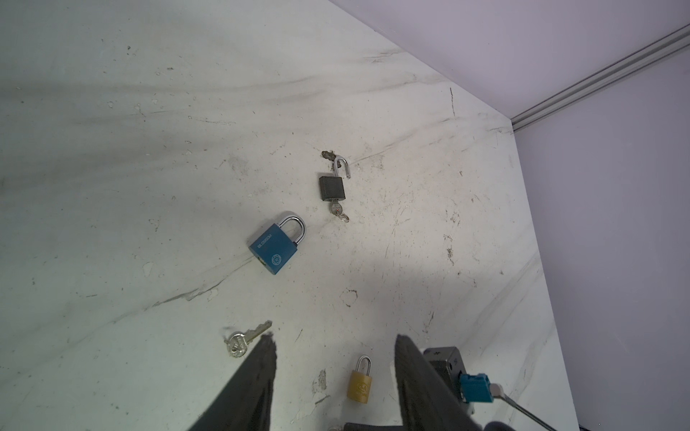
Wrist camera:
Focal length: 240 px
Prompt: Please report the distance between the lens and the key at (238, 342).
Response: Maybe 0.224 meters.

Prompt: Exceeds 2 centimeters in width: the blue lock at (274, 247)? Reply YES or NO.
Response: YES

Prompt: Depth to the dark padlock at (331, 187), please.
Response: About 0.308 meters.

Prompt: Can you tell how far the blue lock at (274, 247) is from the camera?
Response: The camera is 0.249 meters from the blue lock at (274, 247).

